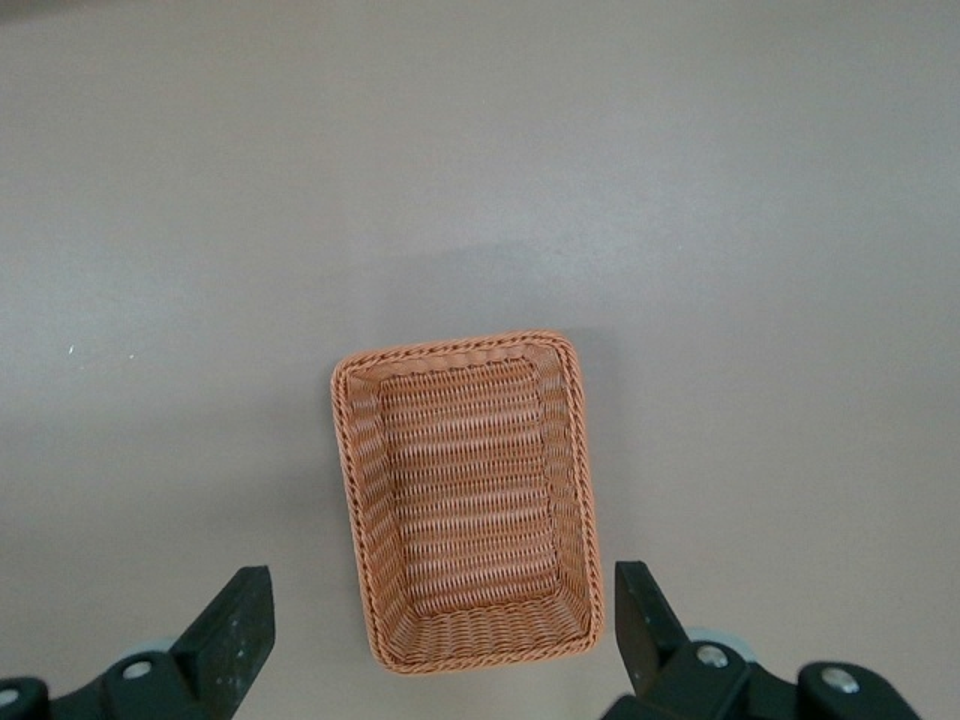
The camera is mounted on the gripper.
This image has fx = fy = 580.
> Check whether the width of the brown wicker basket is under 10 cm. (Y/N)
N
